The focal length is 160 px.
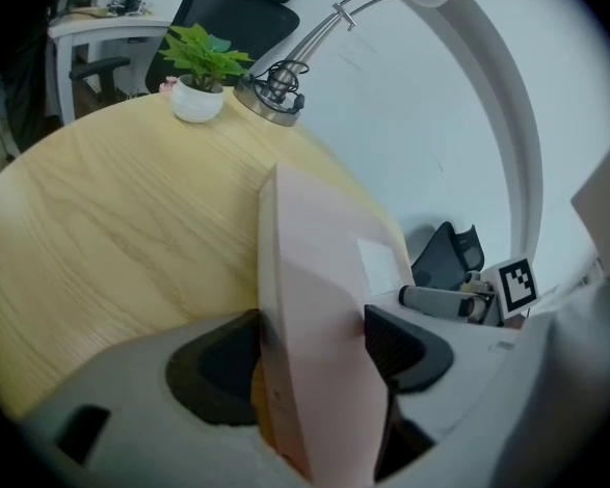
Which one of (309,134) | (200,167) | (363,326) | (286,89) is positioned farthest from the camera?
(309,134)

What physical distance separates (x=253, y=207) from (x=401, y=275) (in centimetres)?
16.5

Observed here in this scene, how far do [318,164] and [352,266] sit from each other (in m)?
0.235

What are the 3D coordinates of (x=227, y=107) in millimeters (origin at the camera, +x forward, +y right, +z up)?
(178, -122, 208)

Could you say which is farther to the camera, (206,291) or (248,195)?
(248,195)

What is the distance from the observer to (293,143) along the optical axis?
0.825ft

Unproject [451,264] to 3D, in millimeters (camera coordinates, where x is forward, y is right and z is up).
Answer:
(747, 893, -137)

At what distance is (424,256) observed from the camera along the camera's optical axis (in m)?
0.726

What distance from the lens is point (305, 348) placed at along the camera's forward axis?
0.071 metres

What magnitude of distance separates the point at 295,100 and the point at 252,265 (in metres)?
0.345

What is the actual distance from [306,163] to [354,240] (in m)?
0.186

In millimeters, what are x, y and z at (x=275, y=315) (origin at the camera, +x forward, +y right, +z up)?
(75, -15, -36)

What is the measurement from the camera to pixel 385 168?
67.0 centimetres

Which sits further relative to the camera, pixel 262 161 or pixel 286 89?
pixel 286 89

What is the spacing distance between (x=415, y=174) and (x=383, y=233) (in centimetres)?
74.3

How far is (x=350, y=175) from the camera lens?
0.371 meters

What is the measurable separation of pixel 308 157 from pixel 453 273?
112.8 cm

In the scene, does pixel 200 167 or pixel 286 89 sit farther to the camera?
pixel 286 89

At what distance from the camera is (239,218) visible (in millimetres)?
125

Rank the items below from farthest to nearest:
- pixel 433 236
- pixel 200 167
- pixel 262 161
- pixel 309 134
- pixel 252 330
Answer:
pixel 433 236, pixel 309 134, pixel 262 161, pixel 200 167, pixel 252 330

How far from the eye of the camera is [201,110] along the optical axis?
0.381 feet

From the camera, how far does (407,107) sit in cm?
43.4

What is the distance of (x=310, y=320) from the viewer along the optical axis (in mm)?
79
